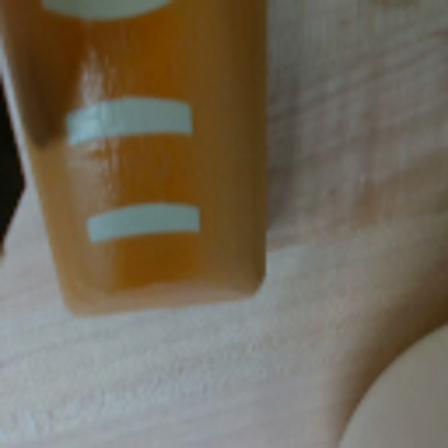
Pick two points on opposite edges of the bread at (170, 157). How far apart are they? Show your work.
Actual span ≈ 4.8 cm
Endpoints: (22, 157), (264, 157)
Apparent span = 264 - 22 = 242 px
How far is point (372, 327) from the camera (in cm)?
12.6
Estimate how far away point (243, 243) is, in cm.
8.7
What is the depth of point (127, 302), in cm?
8.7
